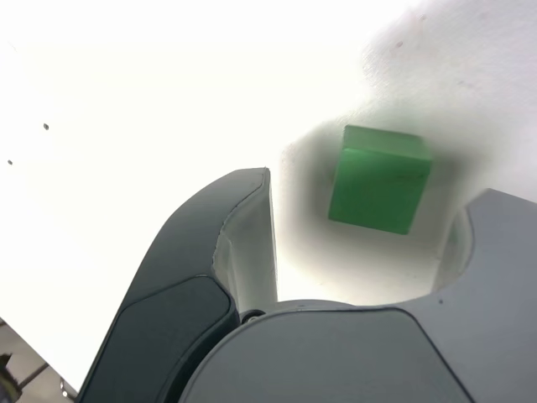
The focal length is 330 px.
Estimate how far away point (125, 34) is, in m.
0.19
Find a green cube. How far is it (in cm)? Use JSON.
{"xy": [384, 165], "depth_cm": 14.8}
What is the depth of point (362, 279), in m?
0.23
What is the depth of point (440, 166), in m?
0.18
